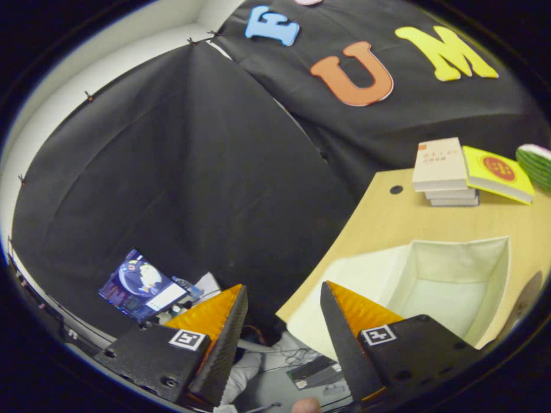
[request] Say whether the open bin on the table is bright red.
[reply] No, it's pale cream.
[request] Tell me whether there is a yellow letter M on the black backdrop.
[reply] Yes, there is a yellow letter M on the black backdrop.
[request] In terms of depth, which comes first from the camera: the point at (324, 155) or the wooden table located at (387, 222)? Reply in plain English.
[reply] It's the wooden table located at (387, 222).
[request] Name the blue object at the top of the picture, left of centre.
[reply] It is a blue letter F.
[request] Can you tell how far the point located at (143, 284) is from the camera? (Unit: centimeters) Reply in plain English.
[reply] About 65 cm from the camera.
